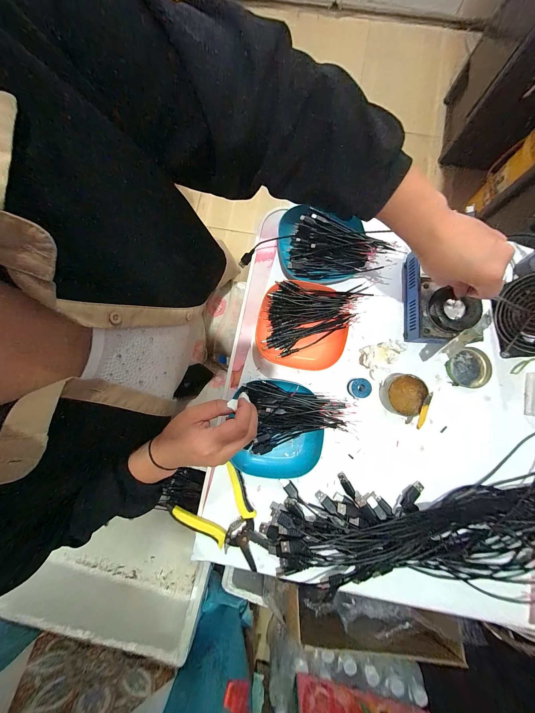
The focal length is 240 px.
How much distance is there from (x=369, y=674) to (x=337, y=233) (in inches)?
39.15

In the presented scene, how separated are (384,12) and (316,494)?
6.568 feet

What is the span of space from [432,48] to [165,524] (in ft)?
7.44

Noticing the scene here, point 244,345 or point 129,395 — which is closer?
point 129,395

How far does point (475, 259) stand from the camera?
0.835 ft

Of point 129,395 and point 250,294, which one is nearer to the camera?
point 129,395

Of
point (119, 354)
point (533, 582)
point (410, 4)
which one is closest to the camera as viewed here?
point (119, 354)

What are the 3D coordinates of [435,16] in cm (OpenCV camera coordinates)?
(77.1, -155.6, 108.1)

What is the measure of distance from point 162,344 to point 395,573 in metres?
0.48

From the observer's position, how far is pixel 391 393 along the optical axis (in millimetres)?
362

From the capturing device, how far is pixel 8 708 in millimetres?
398

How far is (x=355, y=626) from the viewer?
0.36 meters

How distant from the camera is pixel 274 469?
1.145 ft

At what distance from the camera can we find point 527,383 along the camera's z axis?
1.263 ft

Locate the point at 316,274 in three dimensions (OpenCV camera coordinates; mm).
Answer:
(82, -138, 396)

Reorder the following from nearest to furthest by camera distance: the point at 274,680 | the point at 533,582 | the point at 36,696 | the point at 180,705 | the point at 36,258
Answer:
the point at 36,258, the point at 533,582, the point at 36,696, the point at 180,705, the point at 274,680

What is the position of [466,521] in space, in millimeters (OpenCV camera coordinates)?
(296, 246, 352)

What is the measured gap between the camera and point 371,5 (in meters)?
1.08

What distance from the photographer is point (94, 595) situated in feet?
1.99

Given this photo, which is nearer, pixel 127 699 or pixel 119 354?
pixel 119 354

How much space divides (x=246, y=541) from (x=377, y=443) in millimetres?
248

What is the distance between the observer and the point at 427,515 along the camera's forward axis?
350 millimetres

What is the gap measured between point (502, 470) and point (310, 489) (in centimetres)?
30.0
